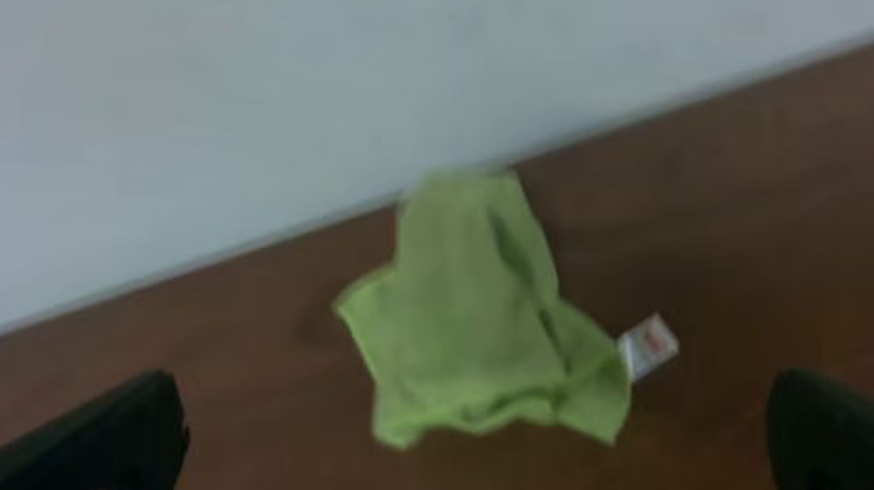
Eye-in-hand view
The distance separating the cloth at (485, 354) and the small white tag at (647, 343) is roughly 9.2 cm.
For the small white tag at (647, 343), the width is 3.1 cm.
